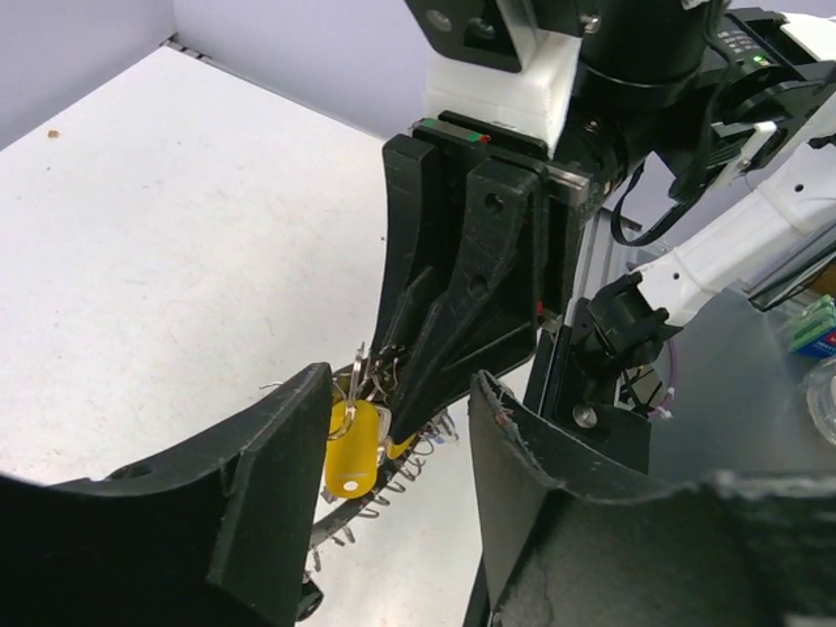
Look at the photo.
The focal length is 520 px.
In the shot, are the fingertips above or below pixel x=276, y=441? above
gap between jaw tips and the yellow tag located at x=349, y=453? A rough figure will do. 7 cm
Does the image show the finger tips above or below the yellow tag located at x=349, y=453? above
